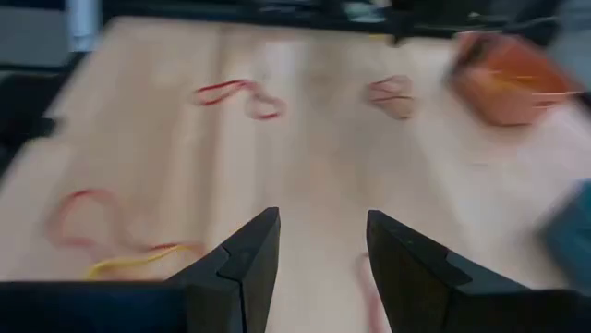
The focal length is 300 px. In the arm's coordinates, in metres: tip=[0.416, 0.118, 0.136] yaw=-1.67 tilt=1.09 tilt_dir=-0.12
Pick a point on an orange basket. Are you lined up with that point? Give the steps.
Orange basket: pixel (491, 91)
Going straight down, the gripper lands at: (303, 325)
Gap right in the picture ≈ 0.243 m
Gap up in the picture ≈ 0.270 m
Picture right, in the arm's axes = (cos(yaw), sin(yaw)) = (cos(-1.67), sin(-1.67)) = (-0.099, -0.995)
Picture up, in the arm's axes = (-sin(yaw), cos(yaw)) = (0.995, -0.099)
Move = gap right * picture right + gap up * picture up = 0.243 * (-0.099, -0.995) + 0.270 * (0.995, -0.099) = (0.245, -0.269) m
New position = tip + move = (0.416, 0.118) + (0.245, -0.269) = (0.661, -0.151) m
Length of the move = sqrt(0.245^2 + (-0.269)^2) = 0.364 m
Lined up (within 0.02 m)? 0.364 >= 0.02, so no
